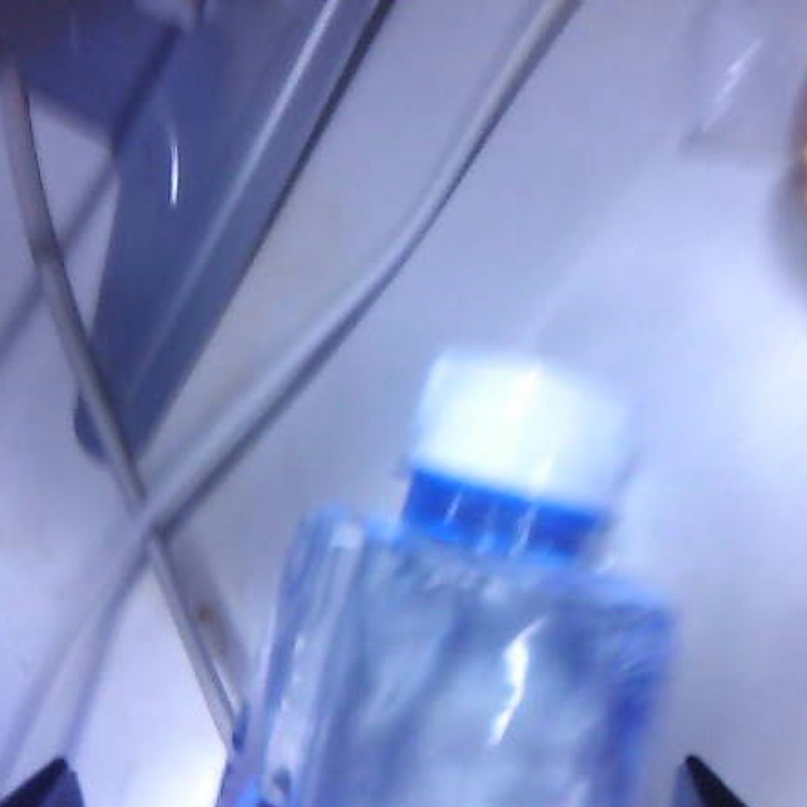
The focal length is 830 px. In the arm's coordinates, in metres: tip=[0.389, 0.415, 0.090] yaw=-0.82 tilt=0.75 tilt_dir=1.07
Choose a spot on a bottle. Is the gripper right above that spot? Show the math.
Bottle: at (466, 680)
Going straight down, the gripper lands at: (455, 712)
Gap right in the picture ≈ 0.001 m
Gap up in the picture ≈ 0.006 m
Picture right, in the arm's axes = (cos(yaw), sin(yaw)) = (cos(-0.82), sin(-0.82)) = (0.682, -0.731)
Picture up, in the arm's axes = (-sin(yaw), cos(yaw)) = (0.731, 0.682)
Move = gap right * picture right + gap up * picture up = 0.001 * (0.682, -0.731) + 0.006 * (0.731, 0.682) = (0.005, 0.003) m
New position = tip + move = (0.389, 0.415) + (0.005, 0.003) = (0.394, 0.418) m
Distance to move = sqrt(0.005^2 + 0.003^2) = 0.006 m
Lined up (within 0.02 m)? 0.006 < 0.02, so yes
